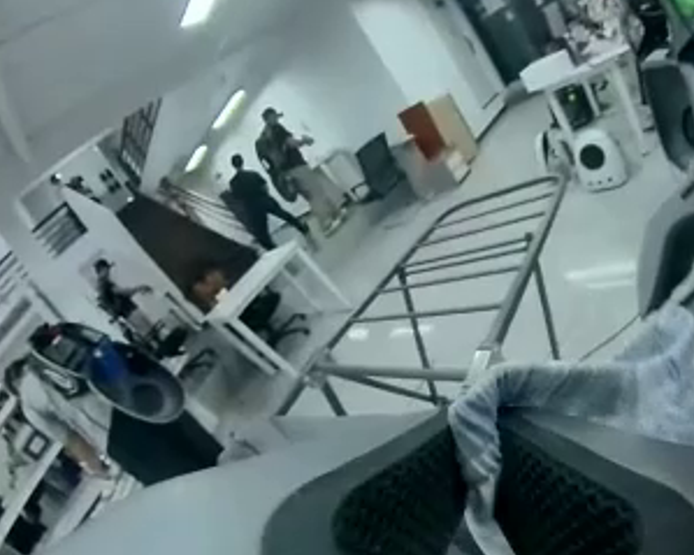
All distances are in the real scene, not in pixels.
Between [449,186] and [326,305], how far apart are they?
1888mm

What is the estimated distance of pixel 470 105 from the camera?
4408mm

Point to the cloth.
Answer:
(609, 384)

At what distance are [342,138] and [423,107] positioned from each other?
140.0cm

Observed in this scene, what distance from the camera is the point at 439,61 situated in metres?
4.12

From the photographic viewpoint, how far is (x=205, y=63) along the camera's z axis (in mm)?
3411

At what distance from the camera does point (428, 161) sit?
3.81 meters

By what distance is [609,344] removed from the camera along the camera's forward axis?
1145 millimetres

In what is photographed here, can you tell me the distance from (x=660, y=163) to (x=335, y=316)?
2879mm

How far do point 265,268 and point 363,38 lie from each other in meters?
2.76

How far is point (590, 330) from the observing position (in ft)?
4.14

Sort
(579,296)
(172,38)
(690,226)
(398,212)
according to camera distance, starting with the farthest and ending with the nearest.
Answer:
(398,212) > (172,38) > (579,296) > (690,226)

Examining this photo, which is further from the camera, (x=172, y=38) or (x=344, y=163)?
(x=344, y=163)

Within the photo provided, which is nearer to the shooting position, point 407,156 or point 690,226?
point 690,226

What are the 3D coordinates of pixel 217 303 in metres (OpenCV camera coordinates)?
(-1.038, 0.209, 2.912)

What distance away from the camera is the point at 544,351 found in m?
1.39

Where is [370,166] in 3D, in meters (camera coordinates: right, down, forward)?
(0.213, -1.198, 3.716)

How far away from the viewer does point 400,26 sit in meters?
3.75
